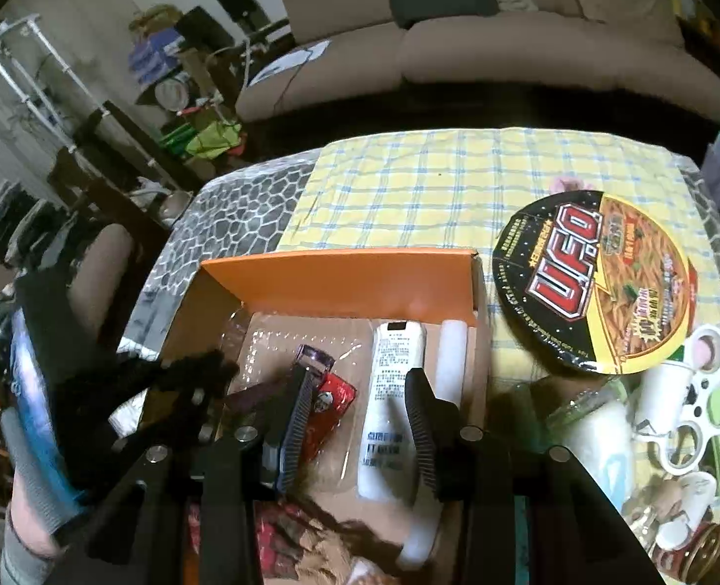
Q: How far does the camera sit from the white roll at (453, 356) (inches)? Reply in plain English.
A: Relative to the camera, the white roll at (453, 356) sits at a depth of 8.7 in.
Q: How far away from the viewer does the red packet at (335, 400) sit (inches)? Reply in plain English.
A: The range from the camera to the red packet at (335, 400) is 9.4 in.
Q: For my depth test, please say which of the yellow checked cloth at (431, 188) and the white labelled tube at (392, 375) is the farther object. Reply in plain English.
A: Looking at the yellow checked cloth at (431, 188) and the white labelled tube at (392, 375), the one further back is the yellow checked cloth.
Q: depth from camera for the round UFO noodle bowl at (594, 282)
Give it in inches. Reply in plain English.
A: From the lens, the round UFO noodle bowl at (594, 282) is about 6.3 in away.
Q: Tell me the distance from the viewpoint to point (131, 209). Give it in inches. Reply in plain English.
A: The camera sees point (131, 209) at a depth of 31.4 in.
Q: What's the depth of point (116, 165) in this frame (inches)? Reply in plain English.
A: Measured from the camera, point (116, 165) is 42.3 in away.
Q: the camera and point (498, 255) more than 20 in apart? Write 1 for yes and 0 for no.
A: 0
